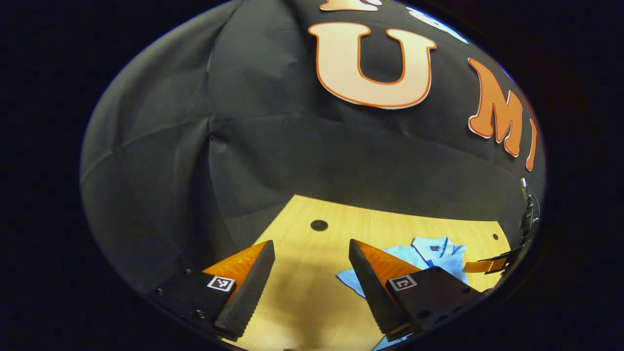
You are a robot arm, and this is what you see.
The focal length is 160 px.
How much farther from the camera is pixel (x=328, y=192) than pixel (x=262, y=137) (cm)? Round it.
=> Approx. 10 centimetres.
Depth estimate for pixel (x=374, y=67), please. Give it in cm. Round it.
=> Approx. 25 centimetres.
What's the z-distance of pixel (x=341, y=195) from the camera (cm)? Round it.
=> Approx. 51 centimetres.
